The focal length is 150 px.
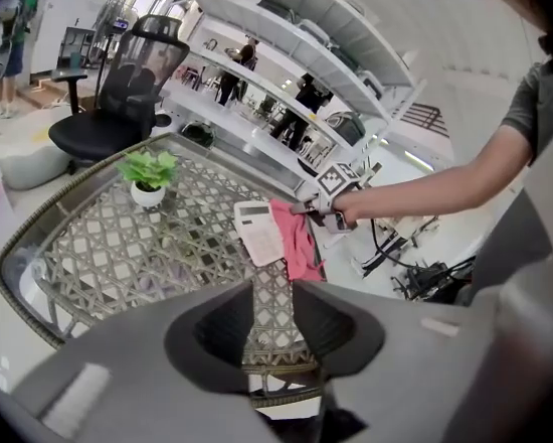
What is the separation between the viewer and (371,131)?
124.7 centimetres

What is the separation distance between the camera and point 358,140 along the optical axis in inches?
45.95

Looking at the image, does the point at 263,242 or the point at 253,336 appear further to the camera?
the point at 263,242

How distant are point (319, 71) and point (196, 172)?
152.7 centimetres

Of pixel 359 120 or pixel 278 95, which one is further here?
pixel 359 120

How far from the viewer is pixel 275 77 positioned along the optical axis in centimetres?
398.4

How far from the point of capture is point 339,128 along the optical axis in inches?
41.95

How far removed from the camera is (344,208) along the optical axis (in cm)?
33.7

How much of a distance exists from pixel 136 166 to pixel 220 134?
1.661 m

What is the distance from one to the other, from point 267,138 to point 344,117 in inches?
29.84

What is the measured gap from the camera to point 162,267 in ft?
0.675

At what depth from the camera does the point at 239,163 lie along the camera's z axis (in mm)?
1669

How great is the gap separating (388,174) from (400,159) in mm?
718

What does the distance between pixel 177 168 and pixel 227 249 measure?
27.7cm

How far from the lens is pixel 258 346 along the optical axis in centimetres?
21.4

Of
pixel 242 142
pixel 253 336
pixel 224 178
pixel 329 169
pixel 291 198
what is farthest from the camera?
pixel 242 142

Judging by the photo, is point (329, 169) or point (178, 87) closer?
point (329, 169)

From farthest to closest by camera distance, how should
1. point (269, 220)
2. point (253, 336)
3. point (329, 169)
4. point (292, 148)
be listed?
point (292, 148) > point (269, 220) > point (329, 169) > point (253, 336)

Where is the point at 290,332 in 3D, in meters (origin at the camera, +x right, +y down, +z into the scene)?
(0.028, 0.221, 0.266)

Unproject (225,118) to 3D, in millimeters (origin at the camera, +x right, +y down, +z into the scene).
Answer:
(-429, -874, 1069)

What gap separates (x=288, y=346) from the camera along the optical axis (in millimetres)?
244

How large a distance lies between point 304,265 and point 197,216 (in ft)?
0.937

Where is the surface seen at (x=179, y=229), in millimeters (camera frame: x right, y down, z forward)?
(-193, 18, 269)
